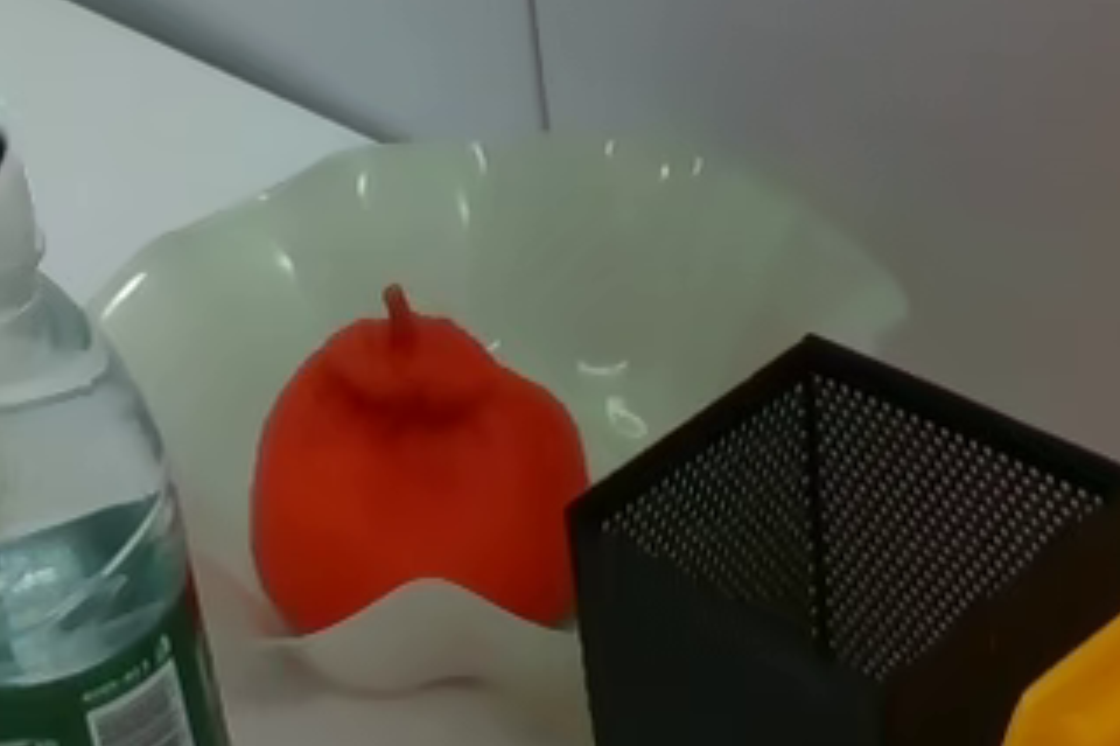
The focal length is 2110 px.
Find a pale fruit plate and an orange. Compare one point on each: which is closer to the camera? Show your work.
Pale fruit plate: at (726, 229), depth: about 58.0 cm
Orange: at (390, 467), depth: about 50.5 cm
Compare the depths: 50.5 < 58.0
Closer: orange
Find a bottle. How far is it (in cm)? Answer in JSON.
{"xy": [50, 667], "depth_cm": 41.2}
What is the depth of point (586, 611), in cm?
39.5
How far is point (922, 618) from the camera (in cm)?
42.8
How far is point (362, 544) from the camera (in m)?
0.50
